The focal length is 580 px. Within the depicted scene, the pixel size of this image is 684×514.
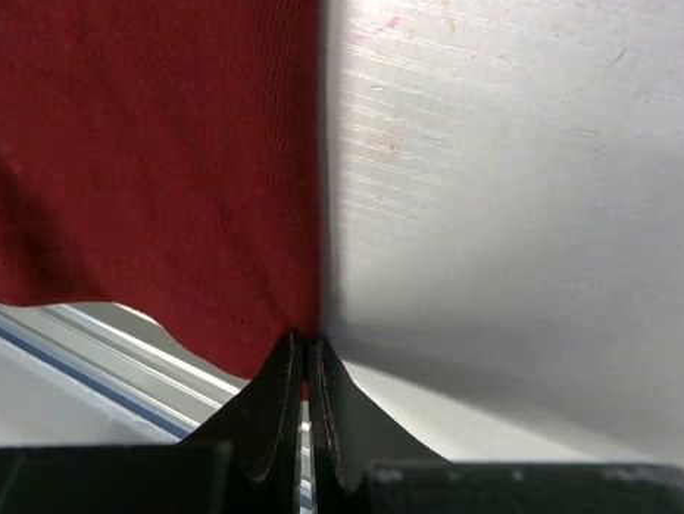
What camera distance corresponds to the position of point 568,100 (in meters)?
0.079

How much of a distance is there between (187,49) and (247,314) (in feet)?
0.224

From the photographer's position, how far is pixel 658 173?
3.15 inches

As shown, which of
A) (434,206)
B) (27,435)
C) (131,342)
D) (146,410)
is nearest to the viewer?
(434,206)

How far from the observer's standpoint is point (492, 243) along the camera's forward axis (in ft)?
0.334

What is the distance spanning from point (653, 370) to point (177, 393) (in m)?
0.177

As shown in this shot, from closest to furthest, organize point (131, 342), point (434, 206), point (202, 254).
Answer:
point (434, 206)
point (202, 254)
point (131, 342)

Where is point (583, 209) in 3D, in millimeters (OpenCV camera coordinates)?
(36, -7, 89)

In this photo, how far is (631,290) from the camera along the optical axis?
95mm

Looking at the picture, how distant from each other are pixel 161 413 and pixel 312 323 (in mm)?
147

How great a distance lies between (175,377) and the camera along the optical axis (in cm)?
21.7

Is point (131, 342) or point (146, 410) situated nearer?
point (131, 342)

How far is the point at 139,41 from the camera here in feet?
0.346

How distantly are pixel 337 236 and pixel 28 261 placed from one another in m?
0.109

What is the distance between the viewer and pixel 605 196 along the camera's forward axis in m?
0.086

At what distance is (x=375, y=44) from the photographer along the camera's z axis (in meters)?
0.087

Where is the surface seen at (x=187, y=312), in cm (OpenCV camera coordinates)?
(-4.4, 1.6, 16.1)

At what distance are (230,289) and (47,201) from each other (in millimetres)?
64

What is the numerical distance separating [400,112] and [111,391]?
0.745 feet

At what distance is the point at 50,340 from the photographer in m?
0.262

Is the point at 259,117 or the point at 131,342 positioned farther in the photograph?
the point at 131,342

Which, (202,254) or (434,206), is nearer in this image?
(434,206)

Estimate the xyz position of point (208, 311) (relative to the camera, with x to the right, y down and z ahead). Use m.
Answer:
(-0.036, 0.015, 0.154)
